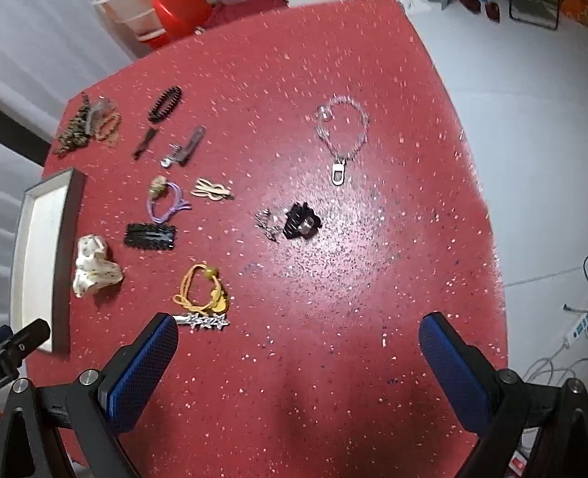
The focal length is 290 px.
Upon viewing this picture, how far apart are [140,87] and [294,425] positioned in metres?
0.558

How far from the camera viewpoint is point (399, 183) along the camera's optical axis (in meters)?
0.268

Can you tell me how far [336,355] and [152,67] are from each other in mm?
555

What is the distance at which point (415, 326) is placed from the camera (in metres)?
0.233

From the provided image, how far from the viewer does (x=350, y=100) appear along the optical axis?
303 mm

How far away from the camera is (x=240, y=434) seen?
23.9 centimetres

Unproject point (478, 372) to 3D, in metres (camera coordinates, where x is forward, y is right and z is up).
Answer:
(0.067, 0.056, -0.041)

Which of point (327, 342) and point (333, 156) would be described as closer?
point (327, 342)

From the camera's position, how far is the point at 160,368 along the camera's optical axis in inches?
3.63

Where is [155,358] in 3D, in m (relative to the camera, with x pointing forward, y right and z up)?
(0.089, -0.050, -0.043)

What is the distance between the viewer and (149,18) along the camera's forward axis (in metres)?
0.780

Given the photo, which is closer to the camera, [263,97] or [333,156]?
[333,156]

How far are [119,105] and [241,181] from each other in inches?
13.16

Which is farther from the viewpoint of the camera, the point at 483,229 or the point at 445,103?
the point at 445,103

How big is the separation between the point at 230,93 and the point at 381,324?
336 mm

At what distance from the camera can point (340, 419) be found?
226mm

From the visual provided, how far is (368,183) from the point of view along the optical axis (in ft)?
0.900
